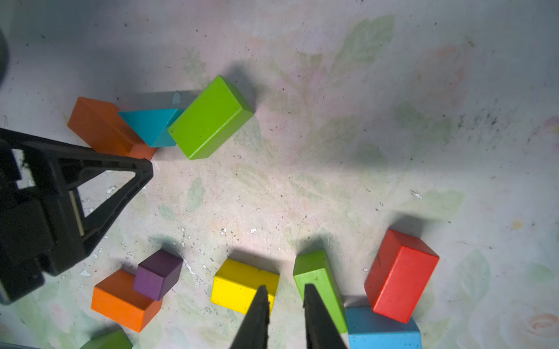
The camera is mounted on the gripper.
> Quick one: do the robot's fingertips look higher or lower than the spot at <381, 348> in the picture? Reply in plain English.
In the picture, the robot's fingertips appear higher than the spot at <381, 348>.
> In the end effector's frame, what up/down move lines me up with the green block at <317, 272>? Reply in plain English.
The gripper's vertical error to the green block at <317, 272>, expressed in its own frame, is 50 mm down.
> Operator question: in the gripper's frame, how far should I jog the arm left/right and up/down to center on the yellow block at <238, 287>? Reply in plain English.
The sideways and vertical offset from the gripper's axis to the yellow block at <238, 287> is 39 mm to the left and 75 mm down.
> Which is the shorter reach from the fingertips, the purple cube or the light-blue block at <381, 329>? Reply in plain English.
The answer is the light-blue block.
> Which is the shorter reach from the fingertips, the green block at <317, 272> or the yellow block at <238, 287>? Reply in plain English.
The answer is the green block.
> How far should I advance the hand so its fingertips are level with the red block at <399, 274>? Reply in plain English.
44 mm.
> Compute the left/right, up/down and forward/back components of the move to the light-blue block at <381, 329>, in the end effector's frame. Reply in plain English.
It's 87 mm to the right, 97 mm down and 36 mm forward.
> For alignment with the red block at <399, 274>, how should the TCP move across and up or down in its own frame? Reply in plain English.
To line the gripper up with the red block at <399, 274> in its own frame, it should move 92 mm to the right and 44 mm down.
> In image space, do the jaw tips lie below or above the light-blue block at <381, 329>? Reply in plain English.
In the picture, the jaw tips are above the light-blue block at <381, 329>.
